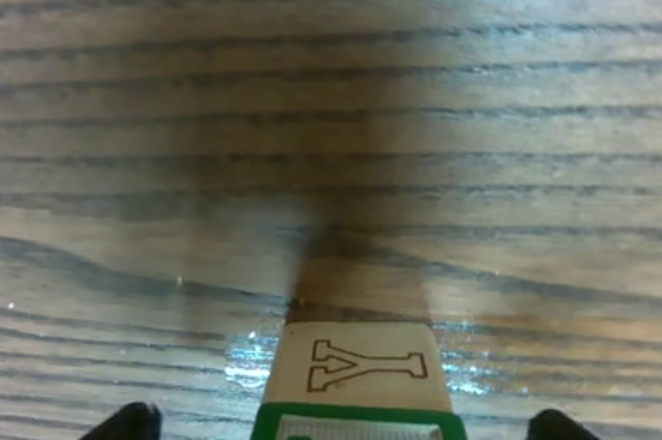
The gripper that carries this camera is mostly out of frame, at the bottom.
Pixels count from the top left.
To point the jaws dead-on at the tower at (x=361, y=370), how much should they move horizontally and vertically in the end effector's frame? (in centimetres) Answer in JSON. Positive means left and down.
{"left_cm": -0.1, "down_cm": -1.1}
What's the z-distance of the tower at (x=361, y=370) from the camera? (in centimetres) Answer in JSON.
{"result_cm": 9.4}
